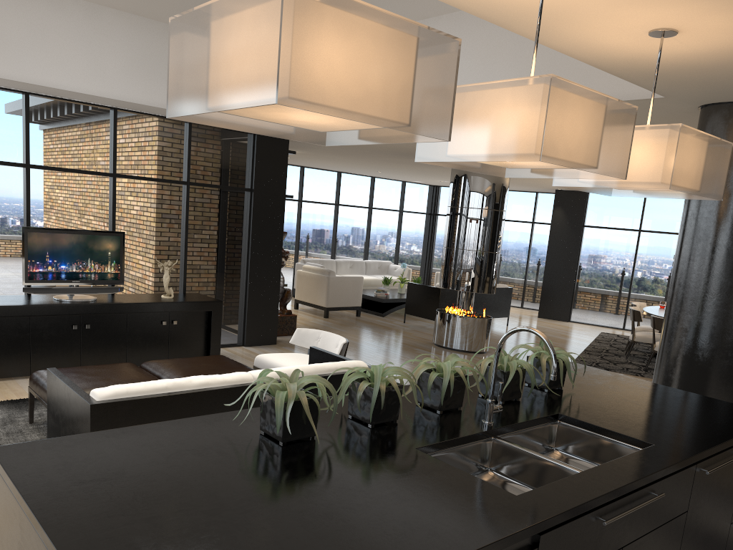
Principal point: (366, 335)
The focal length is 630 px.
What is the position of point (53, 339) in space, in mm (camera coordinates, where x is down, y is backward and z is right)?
(41, -6202, -3074)

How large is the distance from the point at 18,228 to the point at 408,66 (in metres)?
6.14

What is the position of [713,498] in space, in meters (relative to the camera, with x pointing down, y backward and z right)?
(0.67, -2.58, 1.42)

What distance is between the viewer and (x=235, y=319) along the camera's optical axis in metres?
8.29

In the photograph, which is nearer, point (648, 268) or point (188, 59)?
point (188, 59)

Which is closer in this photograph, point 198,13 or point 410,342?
point 198,13

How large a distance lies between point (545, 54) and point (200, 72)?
3.80m

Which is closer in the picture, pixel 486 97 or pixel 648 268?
pixel 486 97

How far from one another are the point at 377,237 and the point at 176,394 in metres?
11.7

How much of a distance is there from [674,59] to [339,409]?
2.44 meters

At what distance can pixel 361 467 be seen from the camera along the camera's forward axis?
1957 mm

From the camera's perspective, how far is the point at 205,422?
223 centimetres

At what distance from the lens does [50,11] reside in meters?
5.68

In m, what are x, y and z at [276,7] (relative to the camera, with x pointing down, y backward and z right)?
(-0.67, -1.29, -0.18)

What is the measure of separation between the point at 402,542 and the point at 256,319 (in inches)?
278

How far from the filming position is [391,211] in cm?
1504

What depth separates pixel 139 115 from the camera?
700 centimetres

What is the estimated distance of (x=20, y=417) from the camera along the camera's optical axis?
5.06 metres

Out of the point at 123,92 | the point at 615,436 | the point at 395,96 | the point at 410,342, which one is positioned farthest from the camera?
the point at 410,342

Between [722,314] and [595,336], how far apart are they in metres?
8.03

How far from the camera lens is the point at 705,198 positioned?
293cm

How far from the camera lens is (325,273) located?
11219mm

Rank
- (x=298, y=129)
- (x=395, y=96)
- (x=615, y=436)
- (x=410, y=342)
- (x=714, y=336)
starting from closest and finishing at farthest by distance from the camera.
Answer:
(x=395, y=96) → (x=298, y=129) → (x=615, y=436) → (x=714, y=336) → (x=410, y=342)
